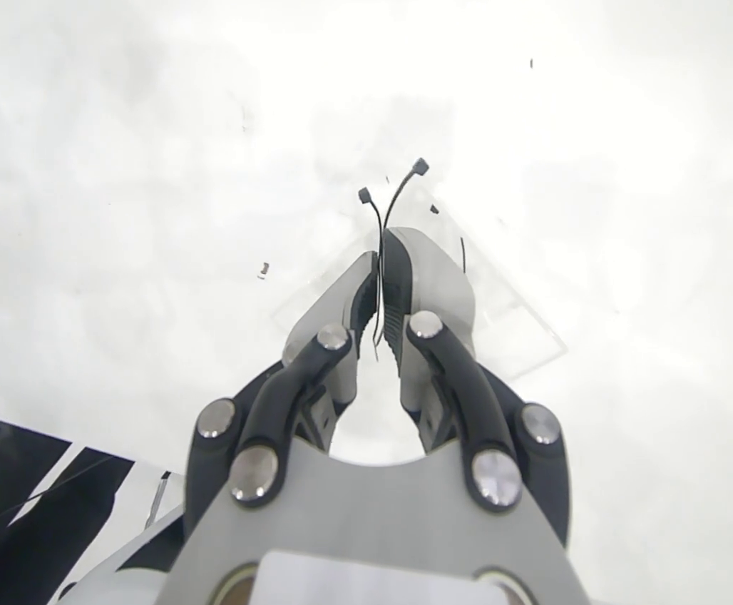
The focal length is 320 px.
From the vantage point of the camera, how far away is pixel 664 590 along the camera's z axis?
24.5cm

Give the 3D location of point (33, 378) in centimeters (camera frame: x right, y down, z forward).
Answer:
(-25.8, 5.5, 27.1)

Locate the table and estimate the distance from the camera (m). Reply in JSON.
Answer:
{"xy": [107, 109], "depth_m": 0.158}

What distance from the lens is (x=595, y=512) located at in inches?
8.82

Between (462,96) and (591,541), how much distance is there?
0.291 metres

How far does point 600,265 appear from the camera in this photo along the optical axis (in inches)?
5.87

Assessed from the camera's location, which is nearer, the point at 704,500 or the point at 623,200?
the point at 623,200

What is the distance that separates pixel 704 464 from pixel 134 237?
0.357 m

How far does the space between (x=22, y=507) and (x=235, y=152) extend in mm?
937

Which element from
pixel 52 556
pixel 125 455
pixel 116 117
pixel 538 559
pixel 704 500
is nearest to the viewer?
pixel 538 559

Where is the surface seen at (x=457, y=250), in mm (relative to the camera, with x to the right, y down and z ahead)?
(47, -28, 159)

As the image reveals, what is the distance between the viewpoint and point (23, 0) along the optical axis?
139mm

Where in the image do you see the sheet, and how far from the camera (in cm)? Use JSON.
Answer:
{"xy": [522, 316], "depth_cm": 17.0}

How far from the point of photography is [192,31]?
0.133 m

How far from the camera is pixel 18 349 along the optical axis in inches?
10.19

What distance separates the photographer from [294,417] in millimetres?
73

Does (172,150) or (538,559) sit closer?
(538,559)

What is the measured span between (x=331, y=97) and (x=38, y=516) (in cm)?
104.6

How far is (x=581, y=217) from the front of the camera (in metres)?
0.140

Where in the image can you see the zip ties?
(420, 165)
